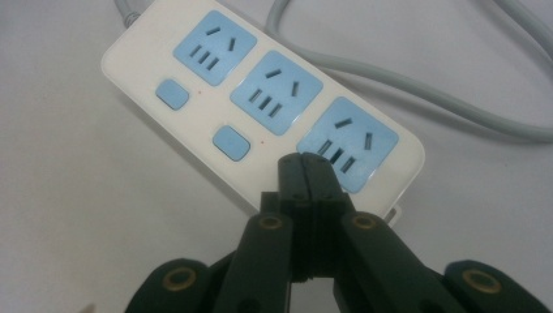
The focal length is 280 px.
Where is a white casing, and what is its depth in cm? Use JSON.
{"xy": [138, 61], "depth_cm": 15.1}
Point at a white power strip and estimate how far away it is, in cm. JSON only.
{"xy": [244, 102], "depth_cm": 13.8}
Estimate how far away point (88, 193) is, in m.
0.17
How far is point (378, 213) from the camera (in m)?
0.12
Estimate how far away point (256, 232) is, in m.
0.07
